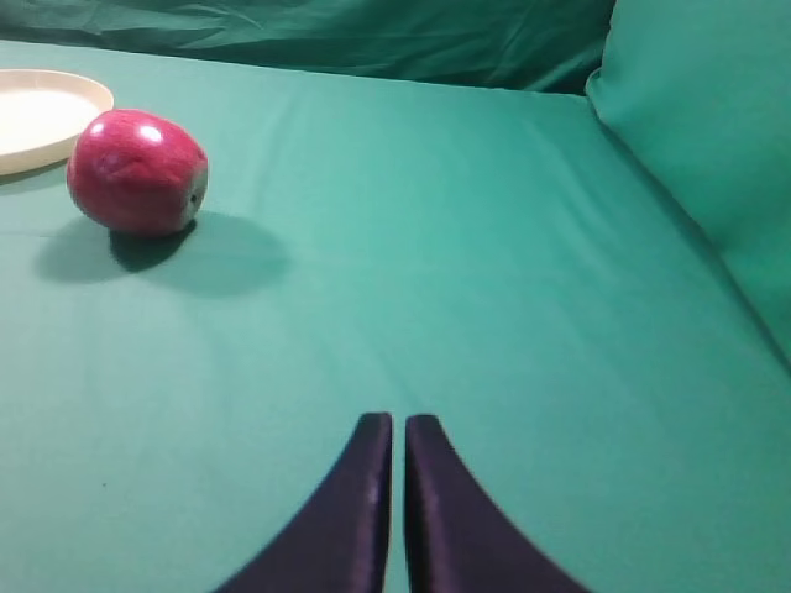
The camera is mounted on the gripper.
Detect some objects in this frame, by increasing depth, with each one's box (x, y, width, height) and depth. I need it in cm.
red apple: [67, 109, 141, 127], 35.2 cm
beige round plate: [0, 69, 114, 106], 52.7 cm

